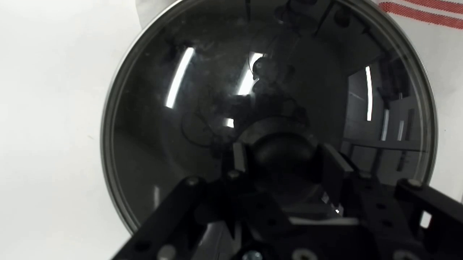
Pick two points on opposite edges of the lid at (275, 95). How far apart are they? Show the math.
True size ~ 24.2 cm
Edges: (102, 125), (423, 70)
Size in pixels = sqrt((423 - 102)**2 + (125 - 70)**2) = 326 px
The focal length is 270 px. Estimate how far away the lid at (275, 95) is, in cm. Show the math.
Distance = focal length * true size / size in pixels = 270 * 24.2 / 326 = 20.0 cm
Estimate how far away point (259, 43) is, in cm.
20.3
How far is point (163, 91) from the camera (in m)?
0.206
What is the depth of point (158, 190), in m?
0.217
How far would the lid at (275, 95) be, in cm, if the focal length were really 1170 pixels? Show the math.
Distance = focal length * true size / size in pixels = 1170 * 24.2 / 326 = 86.9 cm
